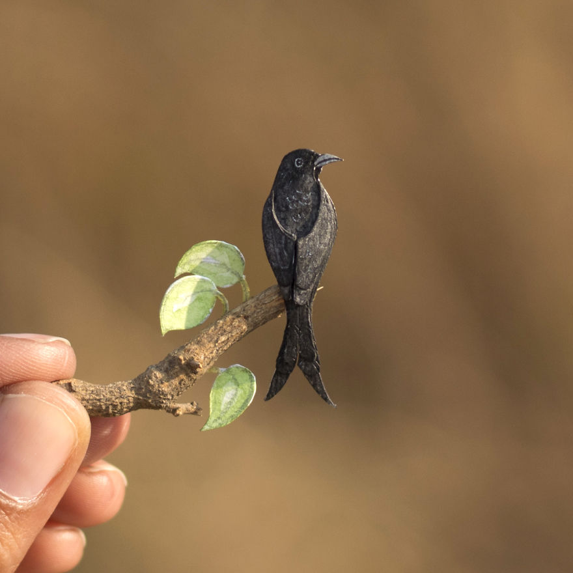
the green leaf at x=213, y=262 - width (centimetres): 0.8
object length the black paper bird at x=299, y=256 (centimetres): 5.0
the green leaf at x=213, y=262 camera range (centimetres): 17.0
